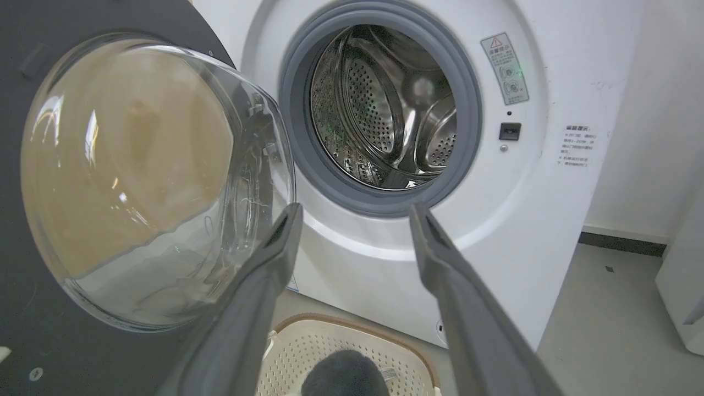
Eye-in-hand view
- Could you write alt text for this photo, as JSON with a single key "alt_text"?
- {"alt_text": "A white front-loading machine with its clear round door swung open, seen above a cream basket holding something dark, with two grey gripper fingers in the foreground."}
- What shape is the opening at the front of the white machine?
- The opening is round.
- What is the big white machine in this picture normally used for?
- It is normally used for washing clothes.
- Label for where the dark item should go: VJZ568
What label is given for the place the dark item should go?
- VJZ568
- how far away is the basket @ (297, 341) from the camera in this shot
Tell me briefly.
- Roughly 52.1 cm from the viewpoint.
